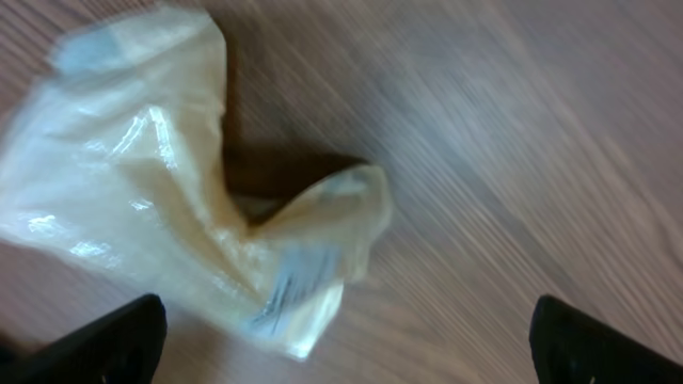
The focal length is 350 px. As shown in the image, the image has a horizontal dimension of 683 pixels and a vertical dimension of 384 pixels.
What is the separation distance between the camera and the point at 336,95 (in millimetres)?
194

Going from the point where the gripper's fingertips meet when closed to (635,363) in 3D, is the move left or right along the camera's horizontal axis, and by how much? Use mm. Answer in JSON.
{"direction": "right", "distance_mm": 53}

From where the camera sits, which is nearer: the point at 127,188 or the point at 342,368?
the point at 127,188

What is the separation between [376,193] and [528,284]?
126mm

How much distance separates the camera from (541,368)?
0.289 feet

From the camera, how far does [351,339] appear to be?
0.230m

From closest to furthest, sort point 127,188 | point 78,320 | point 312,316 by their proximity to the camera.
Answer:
point 127,188, point 312,316, point 78,320

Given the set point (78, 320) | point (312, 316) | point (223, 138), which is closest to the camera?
point (312, 316)

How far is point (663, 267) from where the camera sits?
22.3cm

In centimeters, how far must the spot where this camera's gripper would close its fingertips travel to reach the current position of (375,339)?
15.1

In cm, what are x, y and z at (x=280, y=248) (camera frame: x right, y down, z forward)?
(-2.8, 2.3, 14.8)

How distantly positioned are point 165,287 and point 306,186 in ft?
0.294

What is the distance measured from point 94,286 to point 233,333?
92mm

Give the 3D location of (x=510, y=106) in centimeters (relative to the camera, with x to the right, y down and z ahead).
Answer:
(9.5, -5.0, 19.8)

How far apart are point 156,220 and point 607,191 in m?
0.249

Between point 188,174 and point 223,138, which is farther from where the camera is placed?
point 223,138

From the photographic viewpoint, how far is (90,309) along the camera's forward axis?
220 mm

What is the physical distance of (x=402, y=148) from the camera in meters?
0.202

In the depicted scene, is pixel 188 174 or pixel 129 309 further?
pixel 188 174

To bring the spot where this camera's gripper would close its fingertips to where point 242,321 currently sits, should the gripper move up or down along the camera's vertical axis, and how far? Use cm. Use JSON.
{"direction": "down", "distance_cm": 2.7}

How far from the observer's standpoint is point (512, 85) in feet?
0.640

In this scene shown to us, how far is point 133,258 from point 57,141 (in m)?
0.056

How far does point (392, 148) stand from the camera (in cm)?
20.1

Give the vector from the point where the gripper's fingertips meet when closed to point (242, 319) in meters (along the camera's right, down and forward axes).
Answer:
(-0.047, 0.026, 0.067)

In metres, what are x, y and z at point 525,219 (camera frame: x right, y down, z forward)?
(0.112, 0.016, 0.213)

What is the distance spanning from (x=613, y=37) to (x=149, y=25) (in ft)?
0.800

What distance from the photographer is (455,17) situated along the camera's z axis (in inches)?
7.33
